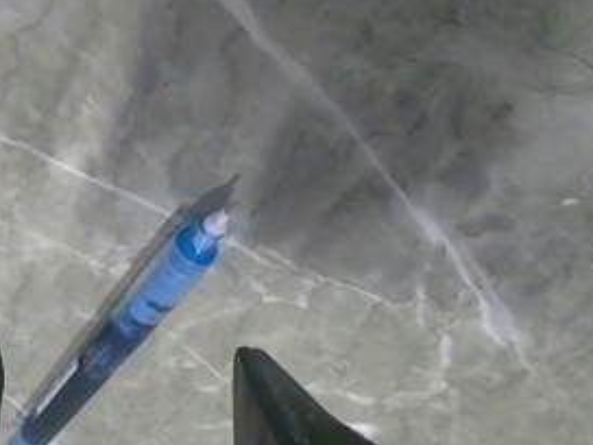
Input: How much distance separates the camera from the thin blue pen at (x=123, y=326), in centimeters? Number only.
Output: 17.7
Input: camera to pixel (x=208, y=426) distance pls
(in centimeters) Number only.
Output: 21.4
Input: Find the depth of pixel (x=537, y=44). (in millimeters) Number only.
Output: 128
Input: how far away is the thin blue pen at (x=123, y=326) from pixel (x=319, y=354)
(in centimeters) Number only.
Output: 4.3
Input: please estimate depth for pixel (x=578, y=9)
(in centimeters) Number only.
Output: 12.4
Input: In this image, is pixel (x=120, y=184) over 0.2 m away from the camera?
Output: no
